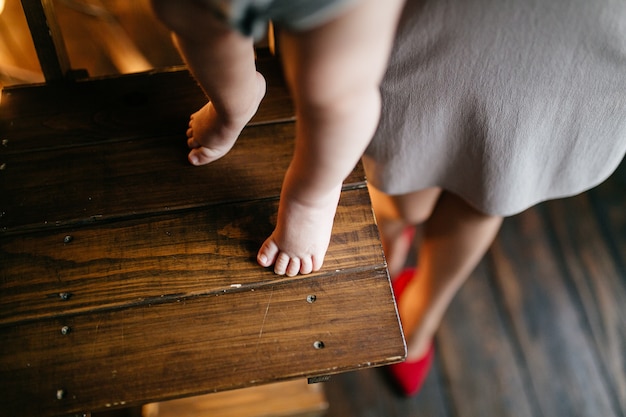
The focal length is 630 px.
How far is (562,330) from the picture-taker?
3.96 ft

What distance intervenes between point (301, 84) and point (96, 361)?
1.20ft

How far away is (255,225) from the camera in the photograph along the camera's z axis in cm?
71

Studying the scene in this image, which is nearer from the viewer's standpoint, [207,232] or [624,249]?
[207,232]

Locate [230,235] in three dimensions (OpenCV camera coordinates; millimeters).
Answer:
(-93, 30, 708)

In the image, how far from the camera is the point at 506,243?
4.23 feet

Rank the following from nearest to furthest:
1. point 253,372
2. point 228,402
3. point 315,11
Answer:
point 315,11 < point 253,372 < point 228,402

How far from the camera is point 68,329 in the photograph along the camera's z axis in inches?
25.6

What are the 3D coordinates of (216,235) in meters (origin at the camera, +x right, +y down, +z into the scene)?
(-0.11, 0.03, 0.71)

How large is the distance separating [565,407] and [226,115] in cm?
85

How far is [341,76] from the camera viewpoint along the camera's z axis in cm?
46

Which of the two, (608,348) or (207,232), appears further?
(608,348)

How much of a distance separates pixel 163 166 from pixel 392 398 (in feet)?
2.12

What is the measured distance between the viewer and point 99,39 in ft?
4.62

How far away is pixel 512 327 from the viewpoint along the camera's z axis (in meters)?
1.21

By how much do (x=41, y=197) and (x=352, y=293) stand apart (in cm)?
37

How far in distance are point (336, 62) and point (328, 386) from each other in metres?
0.82

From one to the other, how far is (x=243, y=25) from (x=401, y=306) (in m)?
0.82

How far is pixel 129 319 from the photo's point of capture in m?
0.66

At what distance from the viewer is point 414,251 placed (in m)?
1.29

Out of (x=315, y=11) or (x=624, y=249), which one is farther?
(x=624, y=249)

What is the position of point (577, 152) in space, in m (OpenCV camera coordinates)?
(0.30, -0.06, 0.71)

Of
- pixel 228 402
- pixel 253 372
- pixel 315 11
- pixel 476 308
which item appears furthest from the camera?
pixel 476 308
